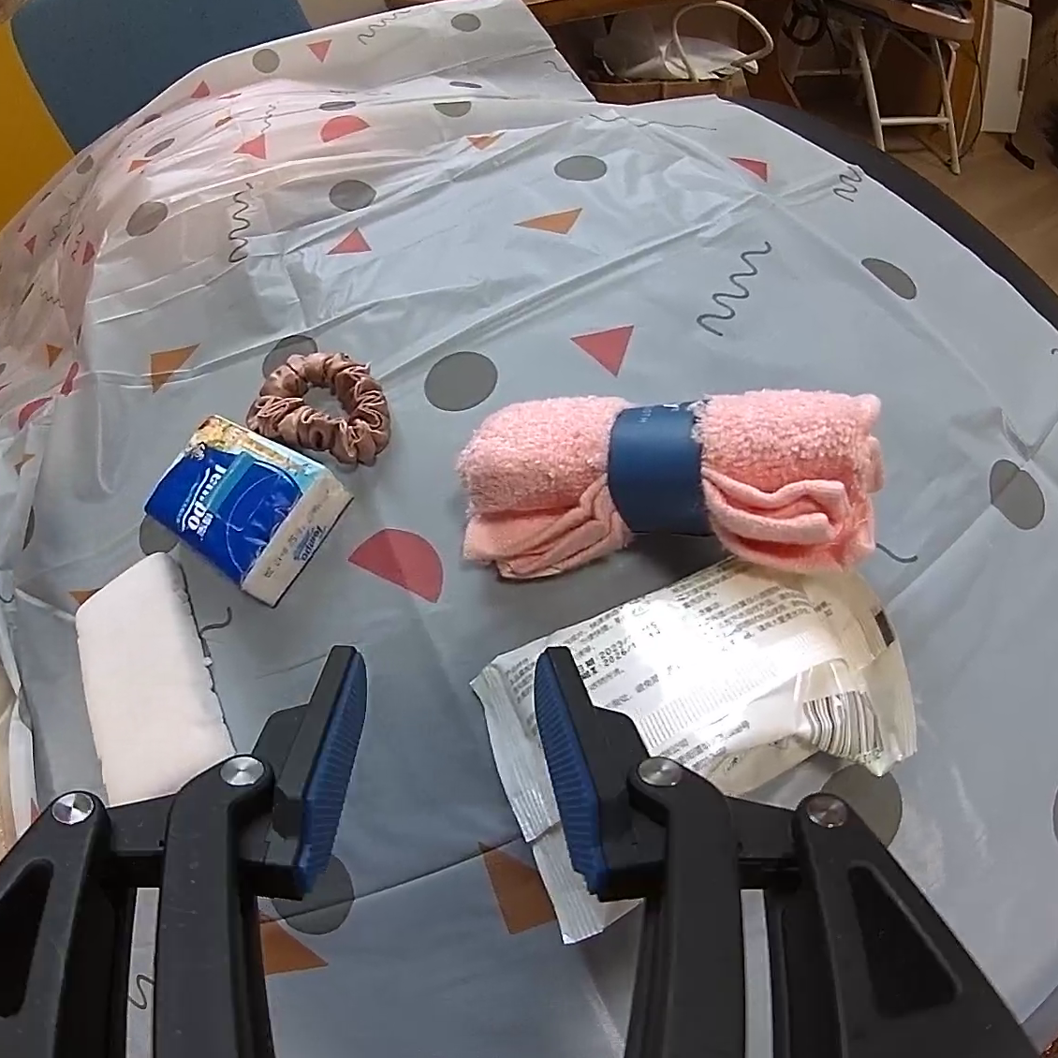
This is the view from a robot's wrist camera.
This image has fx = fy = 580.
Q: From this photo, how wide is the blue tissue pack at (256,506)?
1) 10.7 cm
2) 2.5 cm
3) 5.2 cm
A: 3) 5.2 cm
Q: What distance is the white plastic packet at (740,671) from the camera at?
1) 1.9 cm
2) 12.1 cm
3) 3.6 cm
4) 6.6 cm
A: 2) 12.1 cm
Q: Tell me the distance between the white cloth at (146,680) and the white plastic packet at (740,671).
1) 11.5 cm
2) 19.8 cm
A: 2) 19.8 cm
